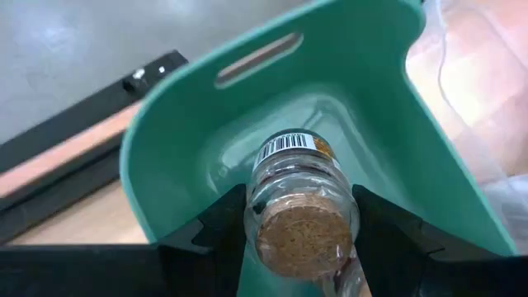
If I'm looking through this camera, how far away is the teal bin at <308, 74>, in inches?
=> 7
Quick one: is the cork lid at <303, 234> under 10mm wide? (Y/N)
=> N
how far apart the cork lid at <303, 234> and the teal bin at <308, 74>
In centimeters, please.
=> 12
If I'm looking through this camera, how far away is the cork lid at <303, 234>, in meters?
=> 0.08
